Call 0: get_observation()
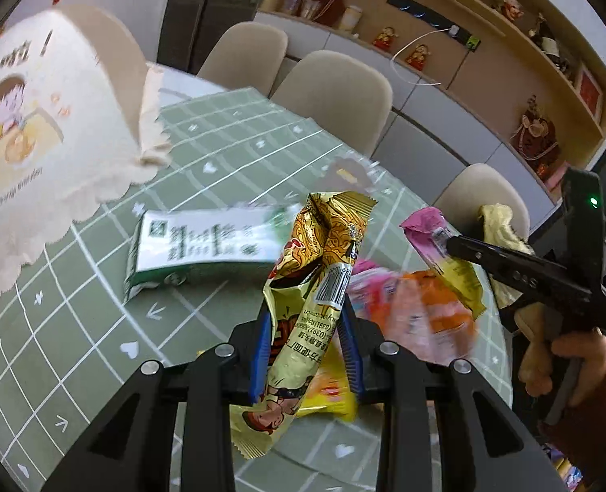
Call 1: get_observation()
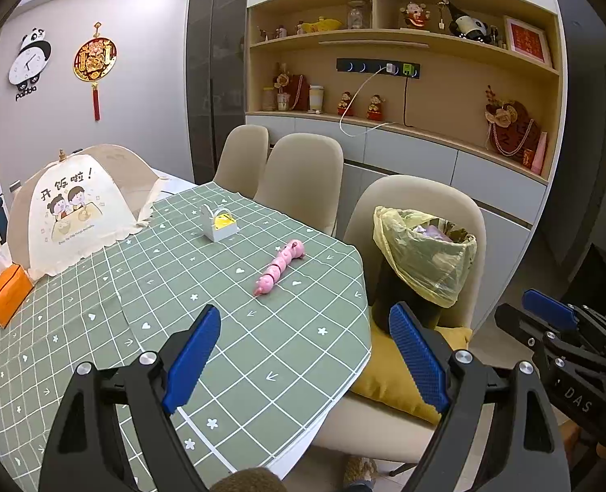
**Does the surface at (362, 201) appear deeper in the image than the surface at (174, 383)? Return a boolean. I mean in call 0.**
True

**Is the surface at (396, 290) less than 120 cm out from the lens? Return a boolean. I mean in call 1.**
True

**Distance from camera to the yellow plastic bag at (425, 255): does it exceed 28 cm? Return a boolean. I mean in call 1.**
True

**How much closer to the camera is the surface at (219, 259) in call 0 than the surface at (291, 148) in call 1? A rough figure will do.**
93 cm

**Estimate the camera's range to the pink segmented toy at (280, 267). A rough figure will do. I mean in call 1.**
42 cm

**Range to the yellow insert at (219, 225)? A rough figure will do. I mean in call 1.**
52 cm

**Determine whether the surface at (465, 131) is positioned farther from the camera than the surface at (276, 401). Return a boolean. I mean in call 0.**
True

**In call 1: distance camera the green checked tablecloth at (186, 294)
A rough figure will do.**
39 cm

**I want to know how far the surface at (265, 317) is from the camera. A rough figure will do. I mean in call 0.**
10 cm

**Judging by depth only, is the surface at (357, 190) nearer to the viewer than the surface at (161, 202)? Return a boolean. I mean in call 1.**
False

